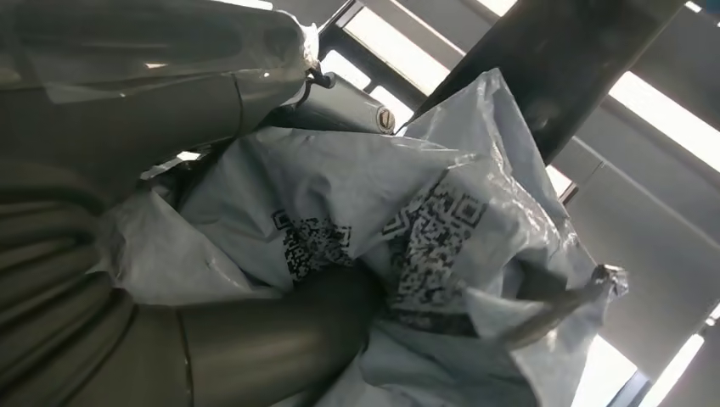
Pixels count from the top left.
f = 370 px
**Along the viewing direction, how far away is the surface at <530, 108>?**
16 inches

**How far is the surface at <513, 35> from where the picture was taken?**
16 inches

